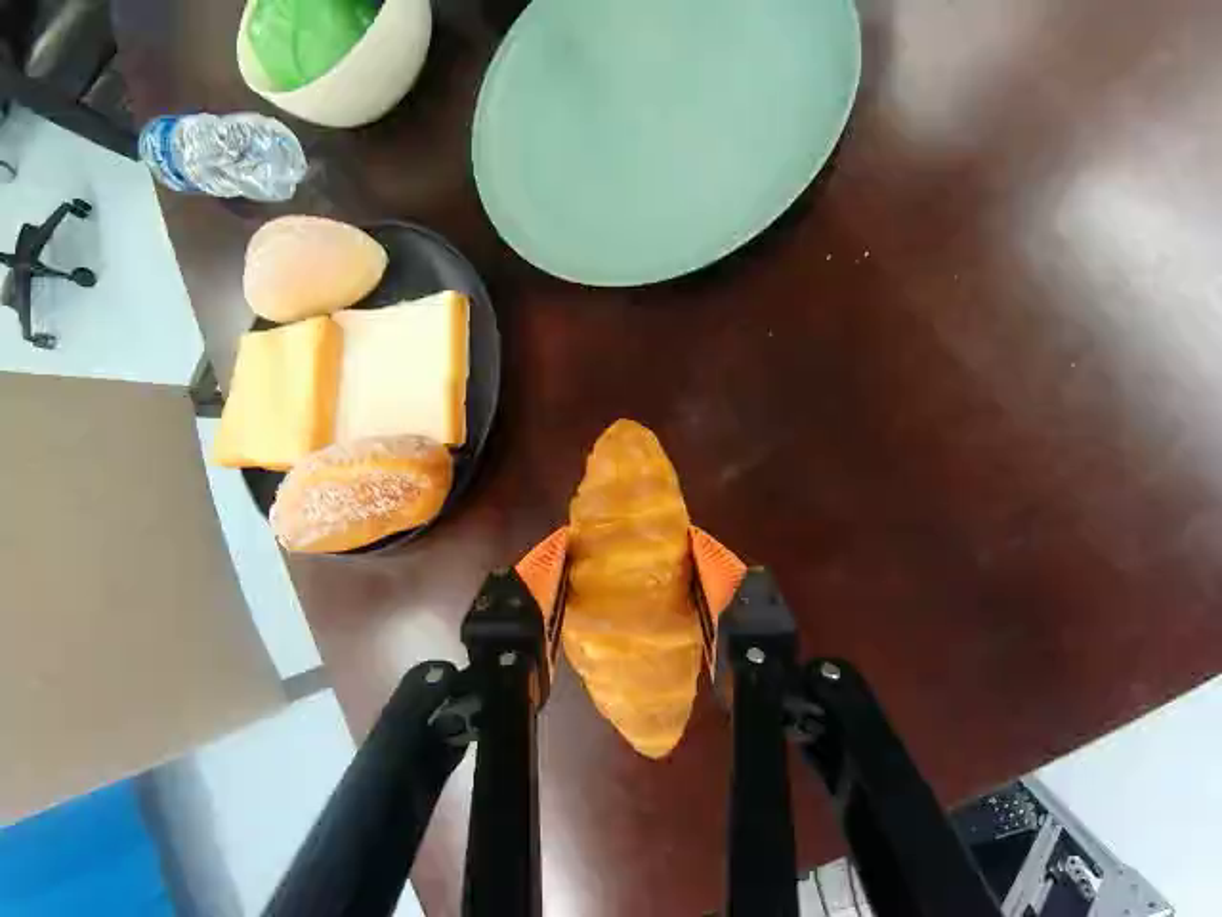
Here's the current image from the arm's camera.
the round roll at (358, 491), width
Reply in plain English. The span of the round roll at (358, 491) from edge to edge is 0.063 meters.
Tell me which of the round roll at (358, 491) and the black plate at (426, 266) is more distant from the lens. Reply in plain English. Between the round roll at (358, 491) and the black plate at (426, 266), the more distant from the lens is the black plate.
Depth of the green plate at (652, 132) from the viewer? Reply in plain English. The camera is separated from the green plate at (652, 132) by 0.299 meters.
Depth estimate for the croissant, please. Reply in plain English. The camera is separated from the croissant by 0.170 meters.
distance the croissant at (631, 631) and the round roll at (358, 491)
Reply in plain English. The real-world distance between the croissant at (631, 631) and the round roll at (358, 491) is approximately 0.193 meters.
